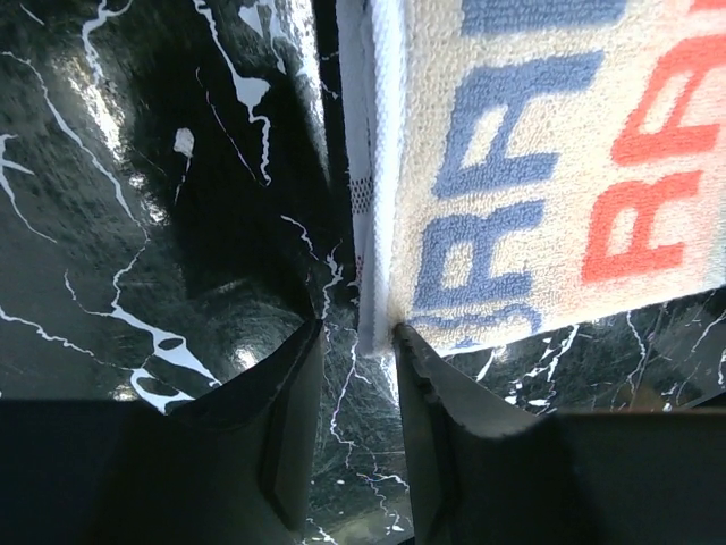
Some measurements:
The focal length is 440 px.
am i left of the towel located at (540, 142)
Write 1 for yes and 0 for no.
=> 1
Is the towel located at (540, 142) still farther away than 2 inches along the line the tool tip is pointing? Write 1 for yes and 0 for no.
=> 0
